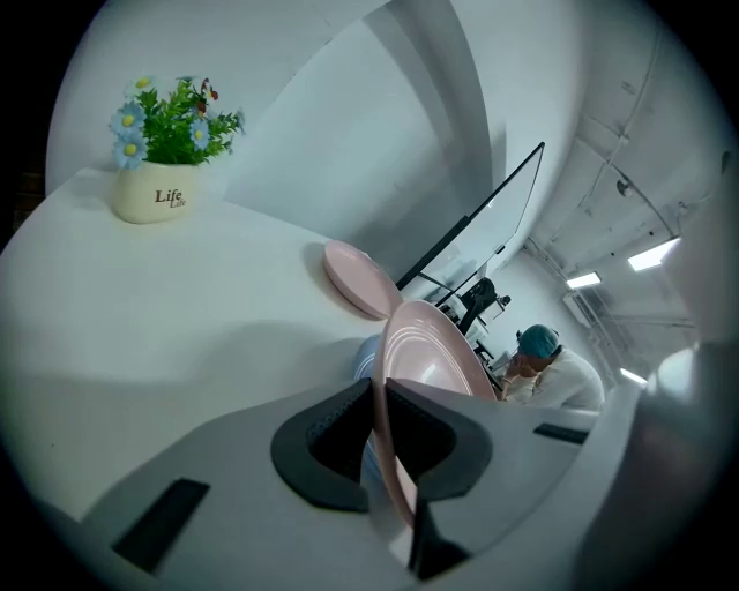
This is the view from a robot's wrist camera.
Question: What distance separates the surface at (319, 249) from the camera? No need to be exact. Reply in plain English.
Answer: The depth of the surface at (319, 249) is 409 millimeters.

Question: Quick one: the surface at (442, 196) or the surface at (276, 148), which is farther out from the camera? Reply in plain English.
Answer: Depth comparison of the surface at (276, 148) and the surface at (442, 196): the farther is the surface at (442, 196).

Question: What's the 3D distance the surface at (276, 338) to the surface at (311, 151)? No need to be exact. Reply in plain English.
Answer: The direct distance between the surface at (276, 338) and the surface at (311, 151) works out to 549 millimeters.

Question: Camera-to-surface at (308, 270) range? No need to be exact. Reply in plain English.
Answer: The estimated depth of the surface at (308, 270) from the camera is 319 millimeters.

